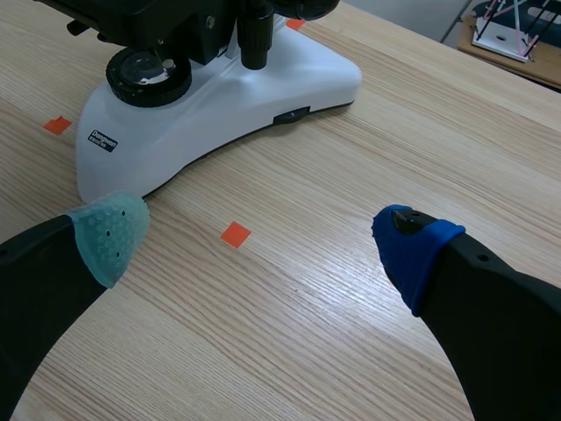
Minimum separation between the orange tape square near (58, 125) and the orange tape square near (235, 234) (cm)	19.5
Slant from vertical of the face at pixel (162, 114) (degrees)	58
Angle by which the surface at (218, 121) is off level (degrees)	82
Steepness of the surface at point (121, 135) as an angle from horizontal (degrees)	23
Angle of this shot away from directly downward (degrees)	29
